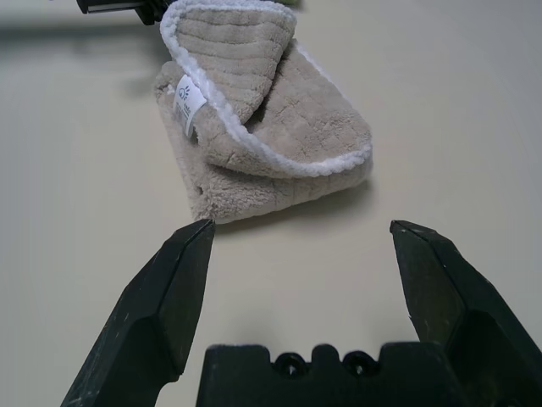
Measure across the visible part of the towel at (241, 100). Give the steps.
Actual size ≈ 13.0 cm
Endpoints: (164, 125), (324, 74)
Size in pixels = sqrt((324 - 164)^2 + (125 - 74)^2) = 168 px
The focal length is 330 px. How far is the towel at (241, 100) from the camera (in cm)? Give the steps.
Distance = focal length * actual size / size in pixels = 330 * 13.0 / 168 = 25.5 cm
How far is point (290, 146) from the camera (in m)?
0.223
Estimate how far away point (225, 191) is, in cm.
20.7
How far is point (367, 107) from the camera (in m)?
0.316
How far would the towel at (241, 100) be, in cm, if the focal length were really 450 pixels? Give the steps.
Distance = focal length * actual size / size in pixels = 450 * 13.0 / 168 = 34.8 cm
